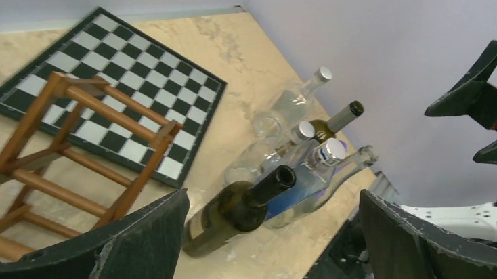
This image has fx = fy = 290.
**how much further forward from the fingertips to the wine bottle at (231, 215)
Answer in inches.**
Still 4.2 in.

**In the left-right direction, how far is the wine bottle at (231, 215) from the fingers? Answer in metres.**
About 0.068 m left.

